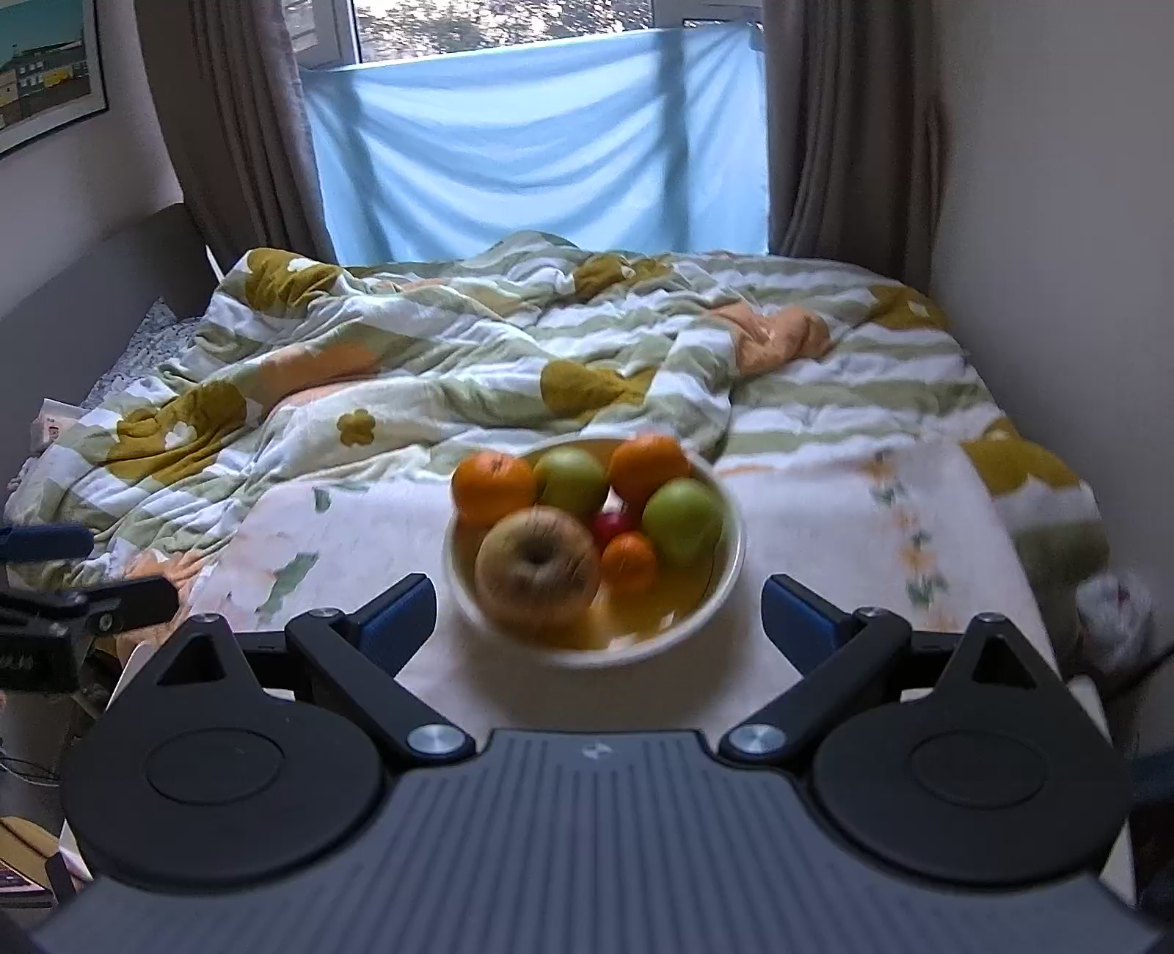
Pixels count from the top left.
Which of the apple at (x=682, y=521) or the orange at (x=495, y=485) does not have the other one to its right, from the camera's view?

the apple

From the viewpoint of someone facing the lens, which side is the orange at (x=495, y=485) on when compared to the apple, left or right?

right

